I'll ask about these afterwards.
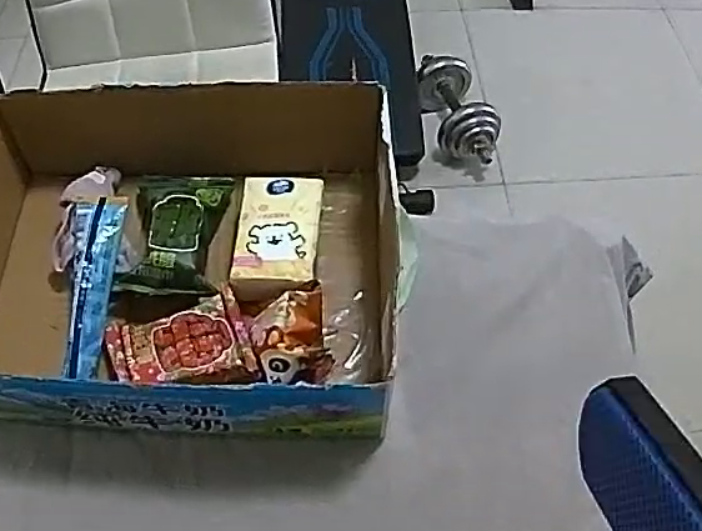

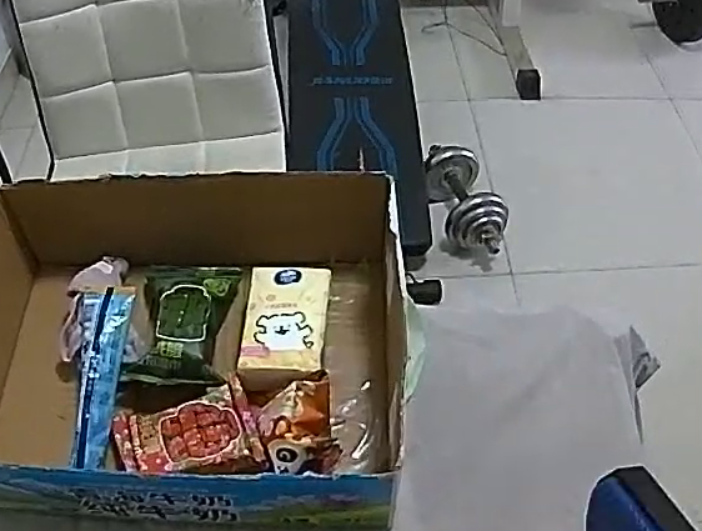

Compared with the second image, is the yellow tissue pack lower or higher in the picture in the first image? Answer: higher
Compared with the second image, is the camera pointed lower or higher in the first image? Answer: lower
